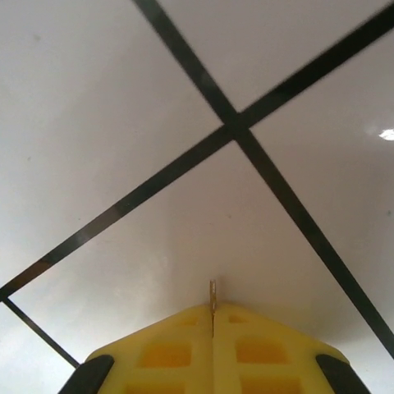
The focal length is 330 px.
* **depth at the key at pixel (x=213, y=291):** 8.7 cm
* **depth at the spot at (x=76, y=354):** 11.5 cm
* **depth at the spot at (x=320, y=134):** 6.4 cm
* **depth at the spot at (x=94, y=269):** 9.5 cm
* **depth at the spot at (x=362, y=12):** 5.4 cm
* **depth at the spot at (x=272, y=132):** 6.6 cm
